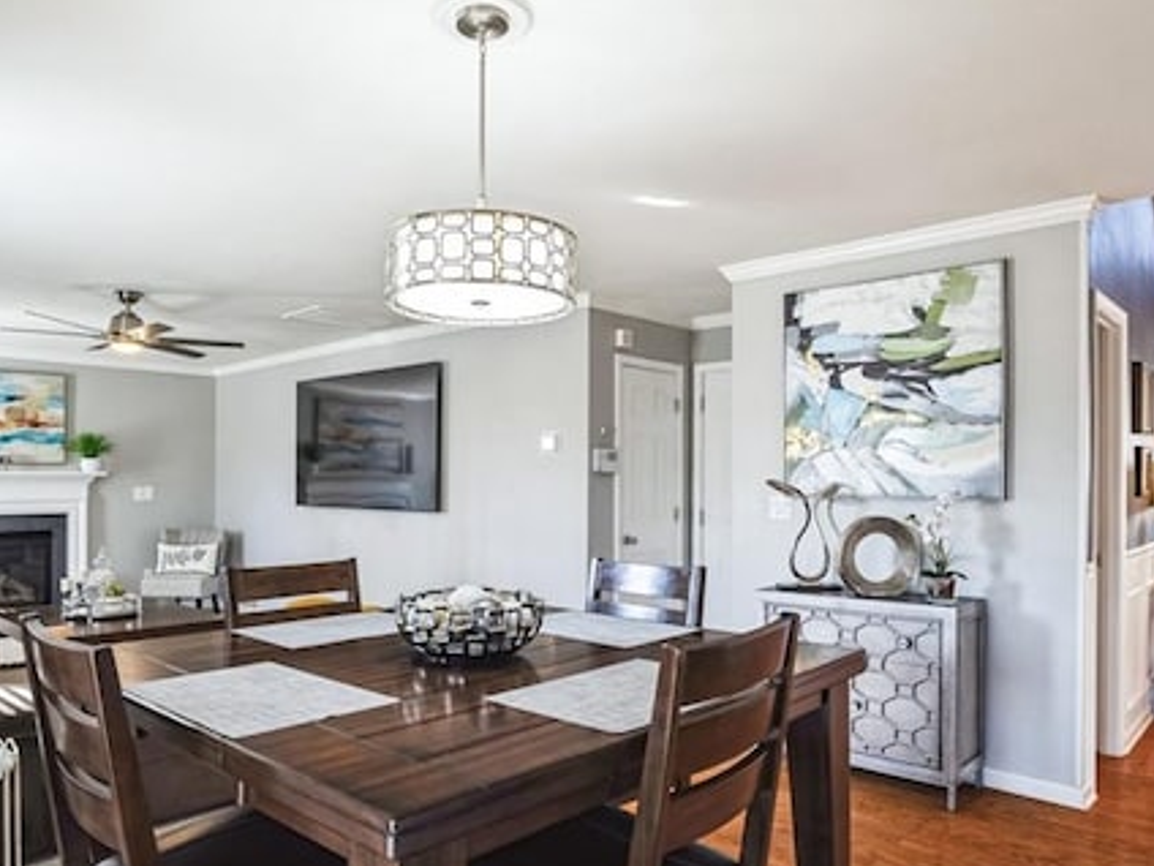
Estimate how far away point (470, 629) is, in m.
1.915
